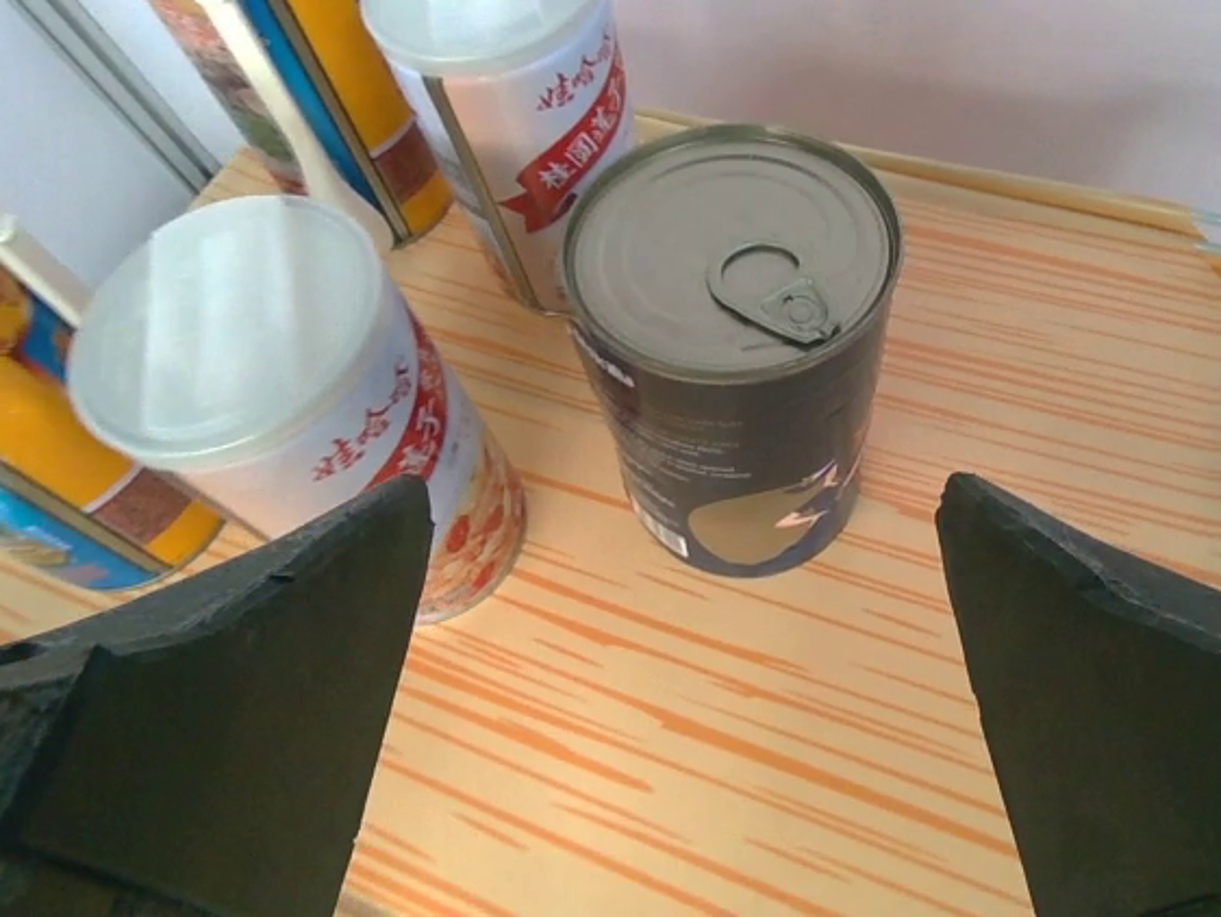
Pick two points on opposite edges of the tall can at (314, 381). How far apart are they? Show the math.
Real span ~ 12.6 cm
Opposite edges: (119, 266), (525, 506)
Span in the image = sqrt((525 - 119)**2 + (506 - 266)**2) = 472 px
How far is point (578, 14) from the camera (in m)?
0.221
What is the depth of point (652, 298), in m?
0.177
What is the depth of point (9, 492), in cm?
21.4
